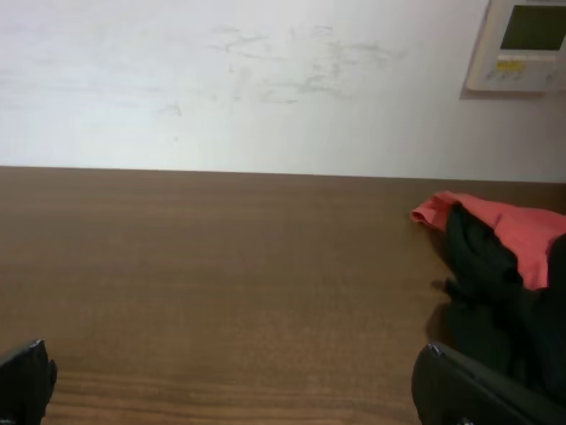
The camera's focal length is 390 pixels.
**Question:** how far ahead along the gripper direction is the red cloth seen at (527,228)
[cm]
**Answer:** Only counting the approach direction, the red cloth is forward of the fingertip plane by 28.8 centimeters.

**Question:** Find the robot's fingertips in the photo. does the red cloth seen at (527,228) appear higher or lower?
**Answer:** The red cloth seen at (527,228) is higher in the photo.

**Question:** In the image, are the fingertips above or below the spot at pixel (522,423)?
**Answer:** In the image, the fingertips are above the spot at pixel (522,423).

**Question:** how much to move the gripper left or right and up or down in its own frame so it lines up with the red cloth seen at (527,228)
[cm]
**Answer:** Aligning the claw with the red cloth seen at (527,228) in the gripper frame takes 30.1 centimeters right and 10.5 centimeters down.

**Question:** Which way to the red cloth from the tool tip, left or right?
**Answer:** With the gripper as reference, the red cloth sits to the right.

